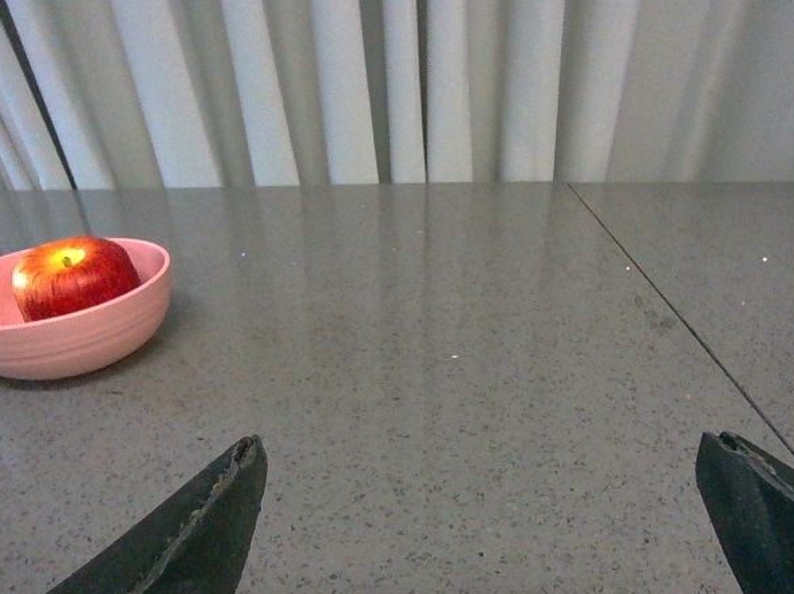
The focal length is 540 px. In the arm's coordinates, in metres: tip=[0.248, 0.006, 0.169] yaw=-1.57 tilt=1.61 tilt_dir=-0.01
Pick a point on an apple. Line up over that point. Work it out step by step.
Apple: pixel (66, 274)
Spot straight below the gripper: below the image
Error right in the image ≈ -0.220 m
Error up in the image ≈ 0.212 m
Image right, in the arm's axes = (cos(yaw), sin(yaw)) = (cos(-1.57), sin(-1.57)) = (0.001, -1.000)
Image up, in the arm's axes = (-sin(yaw), cos(yaw)) = (1.000, 0.001)
Move = error right × image right + error up × image up = -0.220 × (0.001, -1.000) + 0.212 × (1.000, 0.001) = (0.212, 0.220) m
Target = tip + move = (0.248, 0.006) + (0.212, 0.220) = (0.460, 0.226) m
Distance to move = √(0.212² + 0.220²) = 0.306 m
Lined up already (within 0.02 m)? 0.306 ≥ 0.02, so no
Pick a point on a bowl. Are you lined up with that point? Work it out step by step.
Bowl: pixel (71, 344)
Spot straight below the gripper: below the image
Error right in the image ≈ -0.198 m
Error up in the image ≈ 0.168 m
Image right, in the arm's axes = (cos(yaw), sin(yaw)) = (cos(-1.57), sin(-1.57)) = (0.001, -1.000)
Image up, in the arm's axes = (-sin(yaw), cos(yaw)) = (1.000, 0.001)
Move = error right × image right + error up × image up = -0.198 × (0.001, -1.000) + 0.168 × (1.000, 0.001) = (0.168, 0.198) m
Target = tip + move = (0.248, 0.006) + (0.168, 0.198) = (0.416, 0.204) m
Distance to move = √(0.168² + 0.198²) = 0.260 m
Lined up (within 0.02 m)? 0.260 ≥ 0.02, so no
